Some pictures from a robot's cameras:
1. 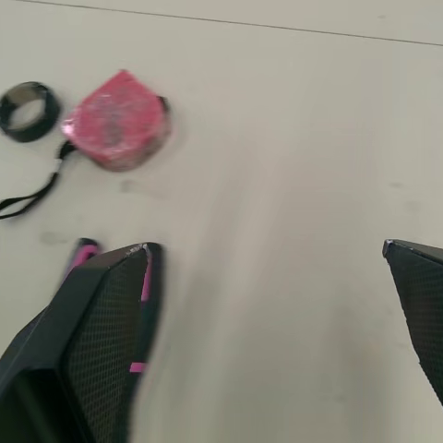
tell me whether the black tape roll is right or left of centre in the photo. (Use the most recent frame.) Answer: Left
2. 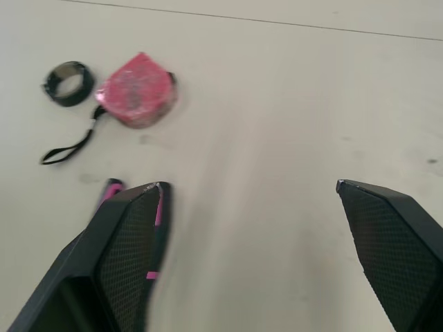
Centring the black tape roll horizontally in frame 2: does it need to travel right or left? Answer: Right
